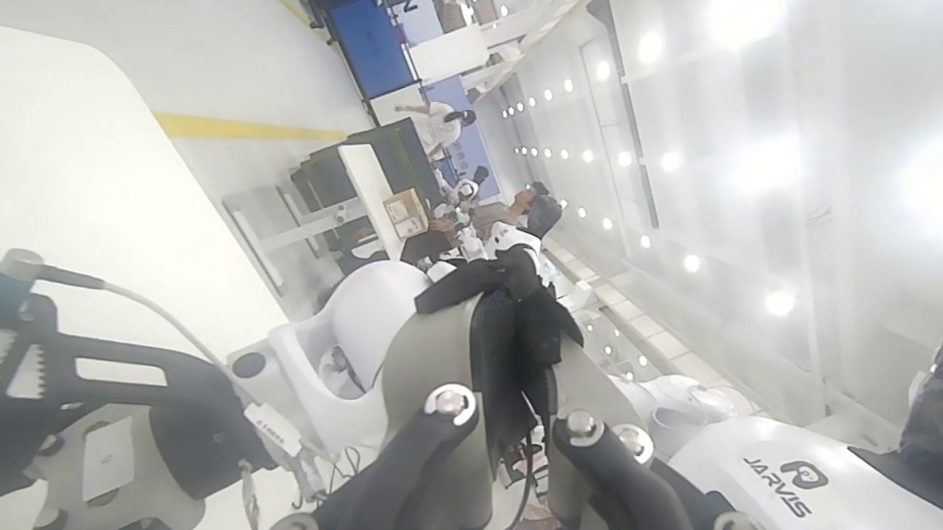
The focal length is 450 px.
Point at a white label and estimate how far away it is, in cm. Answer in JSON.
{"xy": [109, 446], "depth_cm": 21.7}
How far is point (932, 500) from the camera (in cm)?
40.2
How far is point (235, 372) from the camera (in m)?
0.229
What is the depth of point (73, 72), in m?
0.526
